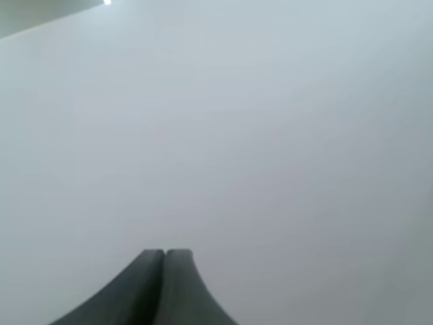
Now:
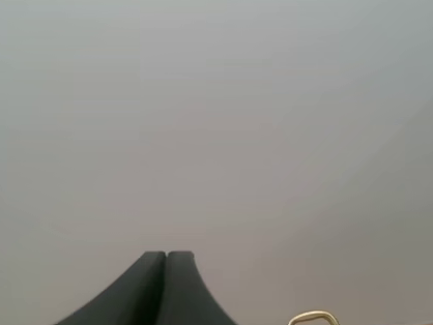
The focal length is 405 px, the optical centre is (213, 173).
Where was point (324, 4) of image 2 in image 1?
[267, 266]
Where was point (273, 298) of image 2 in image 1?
out of view
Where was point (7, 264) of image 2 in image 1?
out of view
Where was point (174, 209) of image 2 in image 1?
out of view
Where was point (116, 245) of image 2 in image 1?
out of view
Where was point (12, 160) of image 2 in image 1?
out of view
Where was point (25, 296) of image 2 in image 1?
out of view
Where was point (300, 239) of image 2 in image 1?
out of view
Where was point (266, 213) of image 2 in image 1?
out of view
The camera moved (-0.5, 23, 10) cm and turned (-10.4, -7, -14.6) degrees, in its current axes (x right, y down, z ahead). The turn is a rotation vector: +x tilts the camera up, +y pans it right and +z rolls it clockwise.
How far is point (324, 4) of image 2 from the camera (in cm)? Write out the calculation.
In image 1: (267, 266)
Lens distortion: small
With the camera's turn undone = (267, 266) rotated by (10.4, 7, 14.6) degrees = (300, 209)
Parallax in y = 209 - 4 = 205 px
Pixels from centre = 209 - 173 = 36 px
Depth = (focal length * move down - pixels from centre * move ahead) / parallax = (405 * 23 - 36 * 10) / 205 = (9315 - 360) / 205 = 8955 / 205 = 43.7 cm
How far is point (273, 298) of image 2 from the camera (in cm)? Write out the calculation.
In image 1: out of view, so can't triangulate
Depth by eye ~ 49.8 cm
